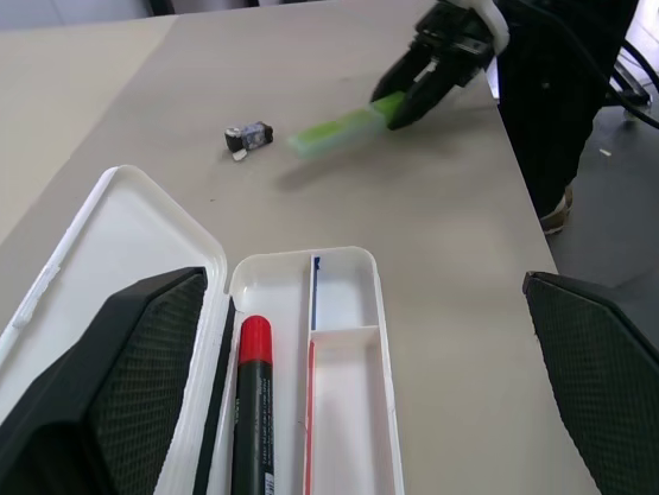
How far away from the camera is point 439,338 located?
0.252m

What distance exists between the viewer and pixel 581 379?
0.080 m

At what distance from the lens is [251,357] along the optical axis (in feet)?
0.763

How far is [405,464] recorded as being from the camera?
0.206m

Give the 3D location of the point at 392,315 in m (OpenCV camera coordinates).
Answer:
(0.035, 0.038, 0.266)

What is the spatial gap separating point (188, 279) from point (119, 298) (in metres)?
0.020

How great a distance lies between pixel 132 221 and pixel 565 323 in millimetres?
190

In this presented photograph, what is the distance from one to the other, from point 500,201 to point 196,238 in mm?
207

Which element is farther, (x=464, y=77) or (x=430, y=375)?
(x=464, y=77)

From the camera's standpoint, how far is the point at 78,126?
19.87 inches

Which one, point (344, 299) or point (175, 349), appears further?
point (344, 299)

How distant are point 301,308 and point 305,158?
162 millimetres

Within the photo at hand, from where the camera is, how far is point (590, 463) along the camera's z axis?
0.077 metres

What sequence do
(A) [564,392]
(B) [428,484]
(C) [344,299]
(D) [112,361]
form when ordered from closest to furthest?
(D) [112,361]
(A) [564,392]
(B) [428,484]
(C) [344,299]

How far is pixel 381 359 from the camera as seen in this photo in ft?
0.779

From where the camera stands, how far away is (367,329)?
24.6cm

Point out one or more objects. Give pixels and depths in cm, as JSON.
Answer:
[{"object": "red marker", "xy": [251, 421], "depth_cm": 20.9}]

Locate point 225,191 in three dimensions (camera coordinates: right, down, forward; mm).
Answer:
(-82, -44, 373)
